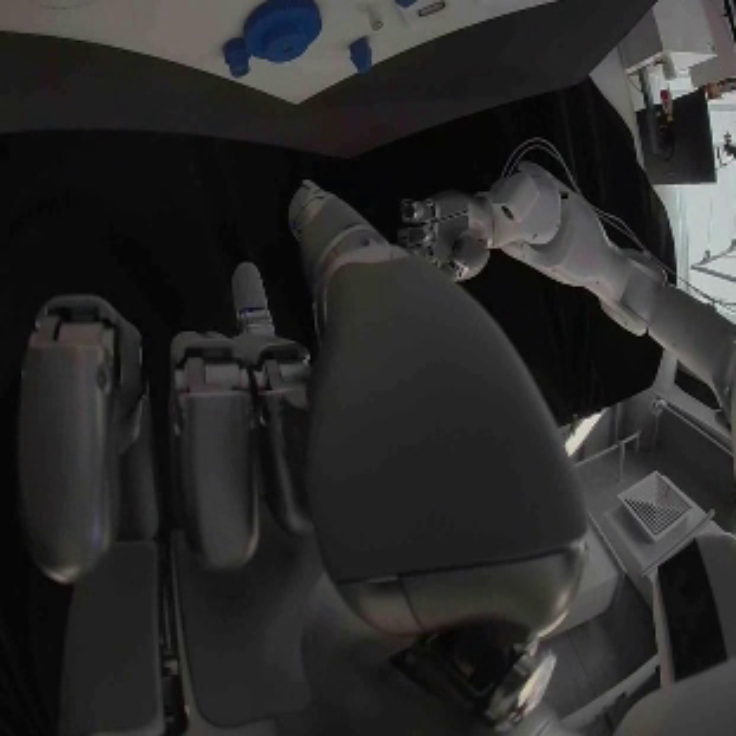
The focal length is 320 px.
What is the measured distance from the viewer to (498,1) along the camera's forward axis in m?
0.200

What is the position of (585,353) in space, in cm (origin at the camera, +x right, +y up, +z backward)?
(95.2, 1.6, -121.8)

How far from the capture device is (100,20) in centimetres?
9.0

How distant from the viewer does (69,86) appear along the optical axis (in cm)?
12.2

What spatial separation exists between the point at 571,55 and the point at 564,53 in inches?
0.91

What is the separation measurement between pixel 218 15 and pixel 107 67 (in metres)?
0.090

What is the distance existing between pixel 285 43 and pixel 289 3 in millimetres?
28

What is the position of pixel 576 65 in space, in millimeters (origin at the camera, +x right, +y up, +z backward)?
(389, 404, -387)

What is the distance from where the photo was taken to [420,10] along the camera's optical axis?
0.630 feet

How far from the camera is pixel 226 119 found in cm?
30.1

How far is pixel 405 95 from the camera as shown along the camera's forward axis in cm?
41.6

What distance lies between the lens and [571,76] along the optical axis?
44.4cm

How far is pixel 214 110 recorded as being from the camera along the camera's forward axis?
268 millimetres

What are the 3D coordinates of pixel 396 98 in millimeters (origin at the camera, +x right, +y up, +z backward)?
(52, 331, -414)

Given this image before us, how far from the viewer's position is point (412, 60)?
0.307 m
